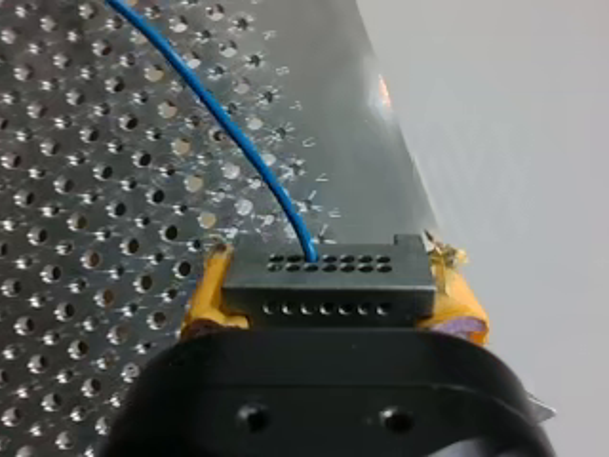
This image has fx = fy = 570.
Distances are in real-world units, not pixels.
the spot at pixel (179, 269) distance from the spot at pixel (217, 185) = 50 millimeters
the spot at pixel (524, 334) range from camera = 329 millimeters
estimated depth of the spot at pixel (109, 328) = 308 millimeters
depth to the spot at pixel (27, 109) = 315 millimeters
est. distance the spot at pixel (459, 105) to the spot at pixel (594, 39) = 94 millimeters
